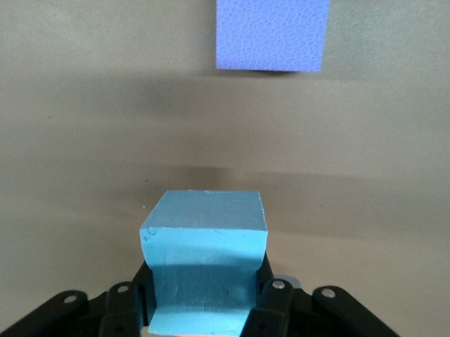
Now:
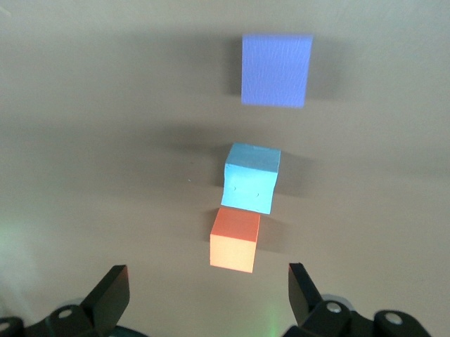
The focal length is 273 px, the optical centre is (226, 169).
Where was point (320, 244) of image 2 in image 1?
hidden
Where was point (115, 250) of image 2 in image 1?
hidden
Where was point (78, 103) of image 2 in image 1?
out of view
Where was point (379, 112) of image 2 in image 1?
[418, 103]
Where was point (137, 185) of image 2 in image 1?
[65, 224]
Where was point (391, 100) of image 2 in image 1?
[436, 83]
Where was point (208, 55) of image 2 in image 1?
[162, 20]
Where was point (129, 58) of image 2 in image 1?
[43, 29]
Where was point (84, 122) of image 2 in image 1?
out of view
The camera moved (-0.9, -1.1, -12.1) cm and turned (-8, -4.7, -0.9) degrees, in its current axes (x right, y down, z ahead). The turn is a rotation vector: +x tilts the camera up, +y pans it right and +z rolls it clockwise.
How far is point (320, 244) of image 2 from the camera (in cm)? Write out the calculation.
Match in image 1: hidden, so can't triangulate
Depth by eye ≈ 41.1 cm
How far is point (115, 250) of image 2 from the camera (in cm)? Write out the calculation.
Match in image 1: hidden, so can't triangulate
Depth by eye ≈ 52.8 cm
